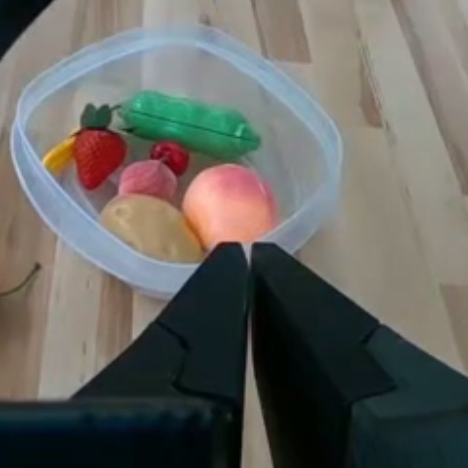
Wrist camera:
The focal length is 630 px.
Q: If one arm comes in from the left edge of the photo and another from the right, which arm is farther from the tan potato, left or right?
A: right
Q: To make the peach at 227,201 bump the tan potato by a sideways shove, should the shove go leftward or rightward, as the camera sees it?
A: leftward
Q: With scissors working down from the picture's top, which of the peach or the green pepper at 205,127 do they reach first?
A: the green pepper
